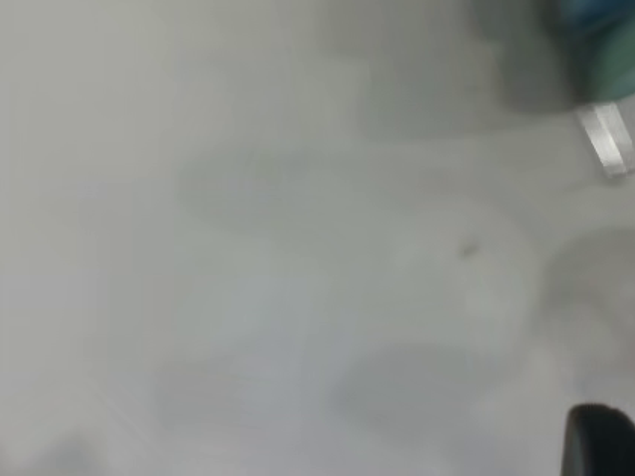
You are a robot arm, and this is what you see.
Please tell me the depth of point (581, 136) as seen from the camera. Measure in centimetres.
44.7
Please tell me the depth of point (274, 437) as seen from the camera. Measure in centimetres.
32.4
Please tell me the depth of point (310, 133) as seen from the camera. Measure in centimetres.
36.0
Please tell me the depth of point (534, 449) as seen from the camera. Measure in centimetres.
38.9
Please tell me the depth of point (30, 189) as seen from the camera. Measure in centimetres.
29.8
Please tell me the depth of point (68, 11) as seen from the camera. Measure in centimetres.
31.8
